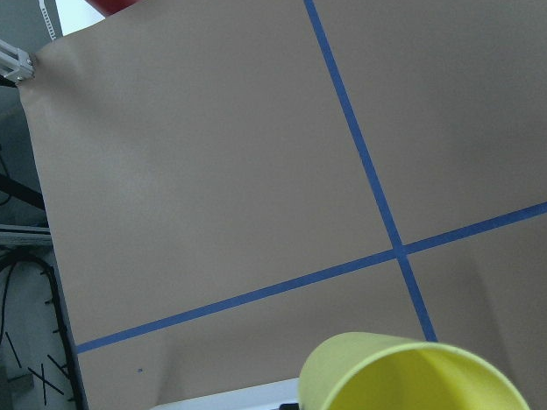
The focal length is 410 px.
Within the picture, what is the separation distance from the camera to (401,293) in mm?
411

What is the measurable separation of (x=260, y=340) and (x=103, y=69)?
1.299 feet

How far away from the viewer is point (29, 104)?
55.9 cm

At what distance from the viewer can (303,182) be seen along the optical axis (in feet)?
1.476

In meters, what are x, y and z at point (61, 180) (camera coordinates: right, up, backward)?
(-0.275, 0.031, -0.531)

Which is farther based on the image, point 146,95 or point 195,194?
point 146,95

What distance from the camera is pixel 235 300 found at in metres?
0.455

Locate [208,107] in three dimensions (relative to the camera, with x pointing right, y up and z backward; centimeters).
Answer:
(-7.8, 11.7, -49.0)

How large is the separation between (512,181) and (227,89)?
32.2 centimetres

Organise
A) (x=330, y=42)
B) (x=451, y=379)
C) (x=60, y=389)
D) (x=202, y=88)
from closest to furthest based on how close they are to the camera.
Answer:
1. (x=451, y=379)
2. (x=330, y=42)
3. (x=202, y=88)
4. (x=60, y=389)

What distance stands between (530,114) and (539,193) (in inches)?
3.09

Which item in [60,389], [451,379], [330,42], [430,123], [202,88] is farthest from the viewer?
[60,389]

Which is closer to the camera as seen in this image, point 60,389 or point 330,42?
point 330,42

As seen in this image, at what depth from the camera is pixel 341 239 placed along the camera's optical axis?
0.433 metres

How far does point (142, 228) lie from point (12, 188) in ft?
3.527

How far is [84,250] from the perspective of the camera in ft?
1.674

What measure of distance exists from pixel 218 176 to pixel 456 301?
286mm

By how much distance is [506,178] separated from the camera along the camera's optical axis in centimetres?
39.9

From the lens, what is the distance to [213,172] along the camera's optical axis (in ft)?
1.569

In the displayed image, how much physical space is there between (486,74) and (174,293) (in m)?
0.413

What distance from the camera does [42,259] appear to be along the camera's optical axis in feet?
4.556

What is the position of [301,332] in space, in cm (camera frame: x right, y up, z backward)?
(2.9, -13.6, -43.3)

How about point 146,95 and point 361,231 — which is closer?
point 361,231
